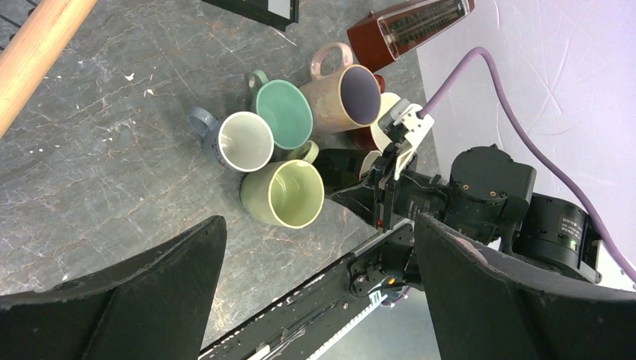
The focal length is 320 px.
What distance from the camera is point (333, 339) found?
1.856 feet

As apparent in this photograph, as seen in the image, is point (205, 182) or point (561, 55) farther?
point (561, 55)

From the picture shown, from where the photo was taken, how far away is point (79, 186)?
1.118 ft

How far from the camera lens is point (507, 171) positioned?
0.280 meters

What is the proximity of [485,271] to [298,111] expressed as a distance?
416mm

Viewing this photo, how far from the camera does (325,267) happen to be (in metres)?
0.564

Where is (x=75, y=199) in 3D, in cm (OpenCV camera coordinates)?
(-26.1, 2.0, 33.8)

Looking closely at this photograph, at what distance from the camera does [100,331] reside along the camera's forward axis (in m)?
0.064

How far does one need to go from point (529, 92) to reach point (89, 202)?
0.756 meters

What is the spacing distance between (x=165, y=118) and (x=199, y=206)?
0.118 meters

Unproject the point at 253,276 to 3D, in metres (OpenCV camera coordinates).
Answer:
(-0.101, 0.139, 0.472)

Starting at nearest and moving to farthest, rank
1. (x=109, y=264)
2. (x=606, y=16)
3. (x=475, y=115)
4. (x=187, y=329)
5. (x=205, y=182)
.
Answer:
1. (x=187, y=329)
2. (x=109, y=264)
3. (x=205, y=182)
4. (x=606, y=16)
5. (x=475, y=115)

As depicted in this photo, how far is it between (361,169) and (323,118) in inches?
3.75

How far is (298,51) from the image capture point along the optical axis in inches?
20.71

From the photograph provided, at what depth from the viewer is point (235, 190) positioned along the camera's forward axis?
0.455 m

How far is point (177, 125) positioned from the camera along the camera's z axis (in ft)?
1.327

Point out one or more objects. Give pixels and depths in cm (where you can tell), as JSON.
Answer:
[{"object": "brown cup", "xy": [379, 124], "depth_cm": 33.9}, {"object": "pink cup", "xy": [340, 96]}]

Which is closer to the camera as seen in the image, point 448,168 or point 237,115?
point 237,115
